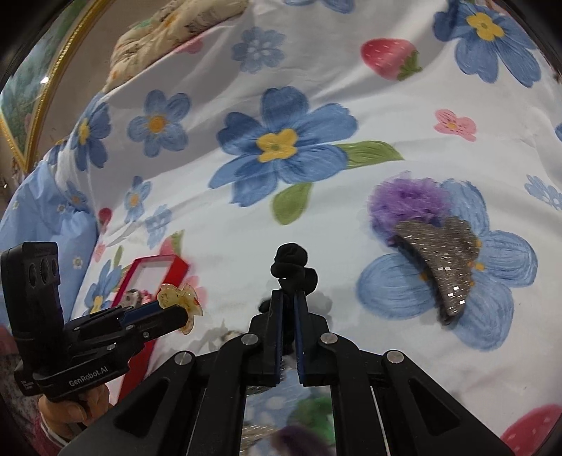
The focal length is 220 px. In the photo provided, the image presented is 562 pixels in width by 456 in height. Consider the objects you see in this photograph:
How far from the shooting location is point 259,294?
0.210 meters

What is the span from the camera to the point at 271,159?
350 millimetres

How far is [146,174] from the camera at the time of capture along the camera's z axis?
0.464m

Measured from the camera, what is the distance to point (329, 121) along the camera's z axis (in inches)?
12.78

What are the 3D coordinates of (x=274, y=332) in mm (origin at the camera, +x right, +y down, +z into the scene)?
(-5, 38, 85)

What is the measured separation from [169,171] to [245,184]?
0.257m

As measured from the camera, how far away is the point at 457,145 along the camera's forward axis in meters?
0.207

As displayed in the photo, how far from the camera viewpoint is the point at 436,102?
244 mm

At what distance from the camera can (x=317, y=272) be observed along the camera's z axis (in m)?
0.198

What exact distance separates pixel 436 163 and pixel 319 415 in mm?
288

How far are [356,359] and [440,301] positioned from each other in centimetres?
11.2

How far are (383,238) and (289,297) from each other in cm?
11.7

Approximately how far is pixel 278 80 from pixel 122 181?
0.499m

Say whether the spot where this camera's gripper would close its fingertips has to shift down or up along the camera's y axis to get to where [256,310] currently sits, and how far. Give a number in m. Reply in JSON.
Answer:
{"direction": "down", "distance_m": 0.030}

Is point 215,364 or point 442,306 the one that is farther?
point 442,306

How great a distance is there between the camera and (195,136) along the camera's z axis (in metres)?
0.398

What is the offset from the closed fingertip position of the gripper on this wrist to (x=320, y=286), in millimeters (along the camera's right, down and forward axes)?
(30, 4, 59)

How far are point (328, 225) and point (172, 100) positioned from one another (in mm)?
429

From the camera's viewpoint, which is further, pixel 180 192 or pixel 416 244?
pixel 180 192

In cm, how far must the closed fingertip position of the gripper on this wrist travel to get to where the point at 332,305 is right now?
5.9

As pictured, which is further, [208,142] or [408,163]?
[208,142]

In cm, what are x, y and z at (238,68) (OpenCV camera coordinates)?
(-9.3, -34.1, 32.0)

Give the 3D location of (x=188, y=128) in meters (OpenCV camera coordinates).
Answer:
(-0.208, -0.243, 0.387)

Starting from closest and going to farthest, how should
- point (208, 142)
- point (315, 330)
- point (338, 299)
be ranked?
1. point (315, 330)
2. point (338, 299)
3. point (208, 142)

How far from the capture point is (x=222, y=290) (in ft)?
0.773

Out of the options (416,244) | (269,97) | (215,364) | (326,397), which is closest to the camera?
(215,364)

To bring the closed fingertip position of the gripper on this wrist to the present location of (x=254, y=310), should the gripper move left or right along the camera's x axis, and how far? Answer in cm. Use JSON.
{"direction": "left", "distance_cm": 3.1}
